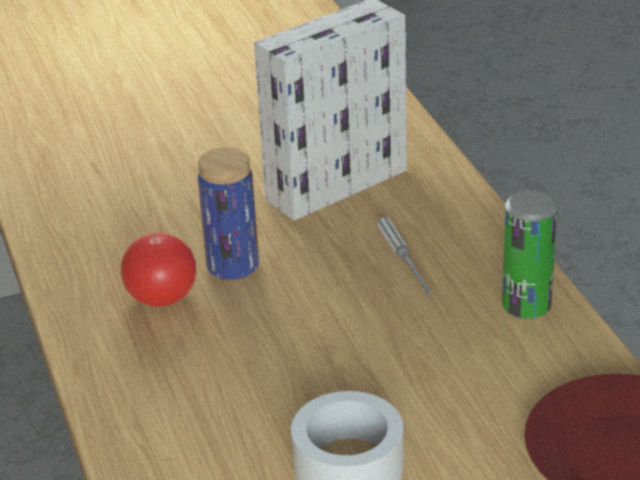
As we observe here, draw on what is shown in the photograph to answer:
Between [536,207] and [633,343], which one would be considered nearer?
[536,207]

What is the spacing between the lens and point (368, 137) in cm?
183.5

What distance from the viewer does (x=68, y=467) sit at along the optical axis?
99.47 inches

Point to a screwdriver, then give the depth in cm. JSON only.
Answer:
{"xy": [400, 248], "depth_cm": 174.2}

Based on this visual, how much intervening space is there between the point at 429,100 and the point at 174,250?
186.8 cm

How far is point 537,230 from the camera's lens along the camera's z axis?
158.1 cm

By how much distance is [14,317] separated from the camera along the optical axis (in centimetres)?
286.3

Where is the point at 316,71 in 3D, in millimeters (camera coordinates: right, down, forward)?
(-4, -188, 1737)

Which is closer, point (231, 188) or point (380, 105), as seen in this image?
point (231, 188)

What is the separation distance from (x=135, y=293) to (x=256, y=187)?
279 millimetres

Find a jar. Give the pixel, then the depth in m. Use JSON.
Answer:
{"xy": [228, 213], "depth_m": 1.672}

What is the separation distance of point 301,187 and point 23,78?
0.532 metres

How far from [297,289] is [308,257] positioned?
0.061 metres

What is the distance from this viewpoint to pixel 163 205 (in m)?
1.860

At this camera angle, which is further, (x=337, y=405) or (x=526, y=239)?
(x=526, y=239)

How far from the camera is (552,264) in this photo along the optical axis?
162.1 cm

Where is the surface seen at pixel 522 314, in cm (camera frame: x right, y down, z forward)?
(21.4, 7.9, 164.3)

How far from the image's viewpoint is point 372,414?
1480 mm

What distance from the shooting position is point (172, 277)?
165.2 cm
